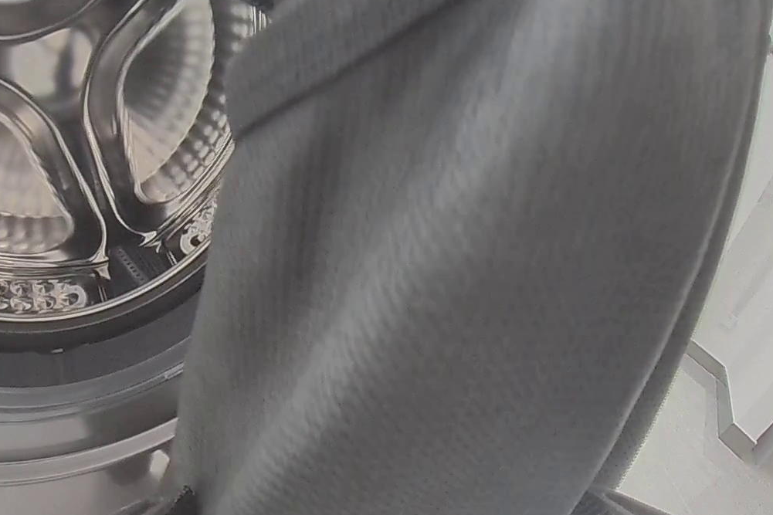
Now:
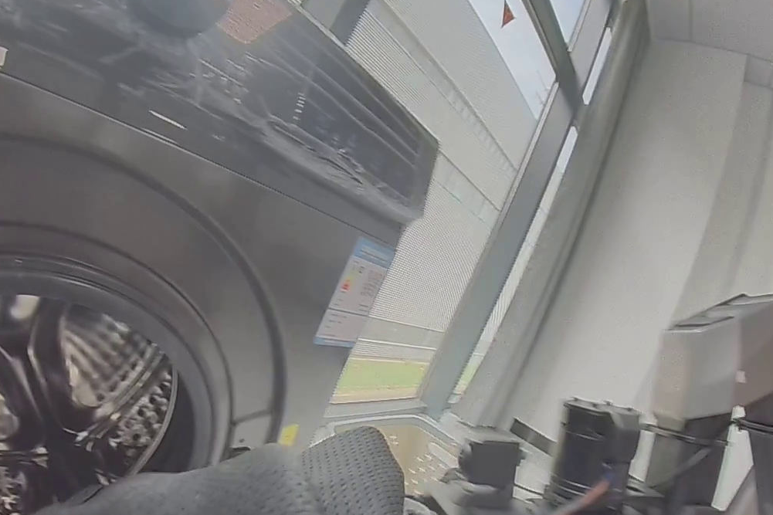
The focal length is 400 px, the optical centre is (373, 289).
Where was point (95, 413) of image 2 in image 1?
[166, 210]
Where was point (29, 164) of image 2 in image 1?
out of view
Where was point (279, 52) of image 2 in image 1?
out of view
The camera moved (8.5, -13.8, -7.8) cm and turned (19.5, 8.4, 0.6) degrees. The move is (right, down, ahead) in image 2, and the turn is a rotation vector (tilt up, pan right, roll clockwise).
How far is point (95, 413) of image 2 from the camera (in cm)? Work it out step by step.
Match in image 1: (166, 210)
Lens distortion: too large to triangulate
Depth ≈ 54.2 cm
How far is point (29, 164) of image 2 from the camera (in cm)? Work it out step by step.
Match in image 1: out of view, so can't triangulate
Depth ≈ 16.6 cm
